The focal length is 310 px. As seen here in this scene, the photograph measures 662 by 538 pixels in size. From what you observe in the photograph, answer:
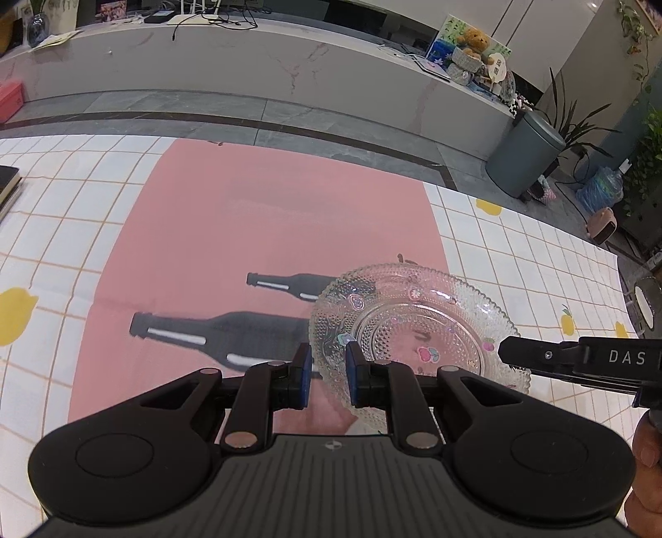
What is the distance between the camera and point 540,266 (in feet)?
1.164

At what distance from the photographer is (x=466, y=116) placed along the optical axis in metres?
1.204

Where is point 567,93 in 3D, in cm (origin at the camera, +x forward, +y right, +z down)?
(114.2, 135.7, -105.2)

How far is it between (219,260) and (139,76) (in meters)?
1.314

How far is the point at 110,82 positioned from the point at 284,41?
80.1 centimetres

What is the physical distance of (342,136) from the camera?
3.672 feet

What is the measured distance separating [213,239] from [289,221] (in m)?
0.069

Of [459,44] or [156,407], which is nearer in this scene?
[156,407]

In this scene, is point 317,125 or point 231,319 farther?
point 317,125

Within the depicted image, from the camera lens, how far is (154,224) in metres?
0.223

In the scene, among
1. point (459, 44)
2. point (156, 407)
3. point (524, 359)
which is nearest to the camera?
point (156, 407)

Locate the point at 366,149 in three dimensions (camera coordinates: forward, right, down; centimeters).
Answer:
(111.3, 13.2, -48.7)

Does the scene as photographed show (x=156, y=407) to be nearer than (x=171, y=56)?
Yes

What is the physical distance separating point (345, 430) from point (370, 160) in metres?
1.048

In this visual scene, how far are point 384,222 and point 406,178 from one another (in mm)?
95

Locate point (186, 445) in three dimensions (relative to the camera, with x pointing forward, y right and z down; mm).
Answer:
(54, -31, 36)

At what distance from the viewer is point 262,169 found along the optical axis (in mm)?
294

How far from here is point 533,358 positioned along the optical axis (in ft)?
0.488

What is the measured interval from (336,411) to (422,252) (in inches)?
6.85

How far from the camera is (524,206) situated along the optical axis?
1.320m

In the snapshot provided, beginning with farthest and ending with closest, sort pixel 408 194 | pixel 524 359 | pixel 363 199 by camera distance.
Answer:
pixel 408 194 → pixel 363 199 → pixel 524 359

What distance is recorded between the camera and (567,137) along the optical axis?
49.49 inches

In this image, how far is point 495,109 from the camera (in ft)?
3.779
